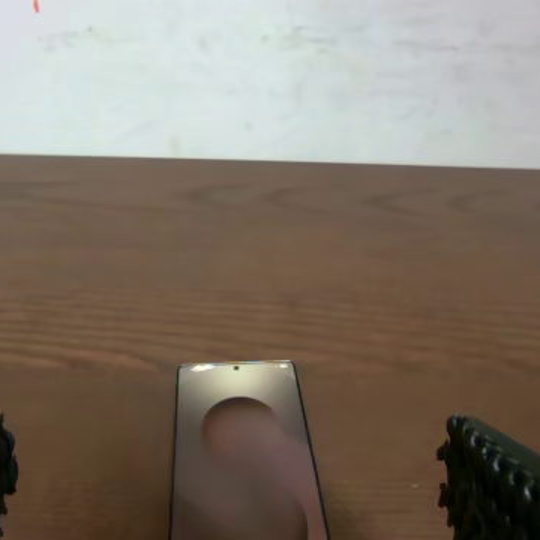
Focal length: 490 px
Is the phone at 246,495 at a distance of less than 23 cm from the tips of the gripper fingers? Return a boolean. true
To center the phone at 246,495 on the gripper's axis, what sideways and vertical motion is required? right: 0.4 cm, down: 14.5 cm
